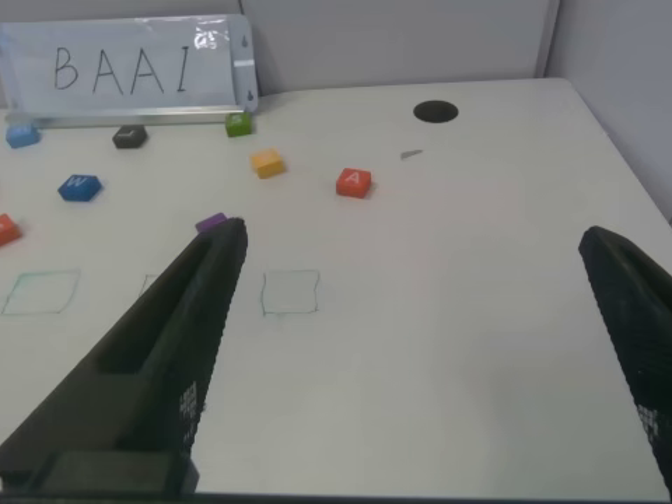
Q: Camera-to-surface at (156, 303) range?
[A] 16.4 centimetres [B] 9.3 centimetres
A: B
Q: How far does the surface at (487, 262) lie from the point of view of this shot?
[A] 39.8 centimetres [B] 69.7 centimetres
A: A
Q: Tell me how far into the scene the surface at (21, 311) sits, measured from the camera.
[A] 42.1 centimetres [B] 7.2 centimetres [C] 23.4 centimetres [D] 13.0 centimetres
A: A
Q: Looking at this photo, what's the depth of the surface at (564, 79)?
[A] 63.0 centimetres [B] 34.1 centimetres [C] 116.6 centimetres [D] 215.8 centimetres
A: A
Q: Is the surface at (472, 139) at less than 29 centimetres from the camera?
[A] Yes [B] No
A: B
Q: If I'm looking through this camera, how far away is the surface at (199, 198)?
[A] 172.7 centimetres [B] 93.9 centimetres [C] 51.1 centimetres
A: C
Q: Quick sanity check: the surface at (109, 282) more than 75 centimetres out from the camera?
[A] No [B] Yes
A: A
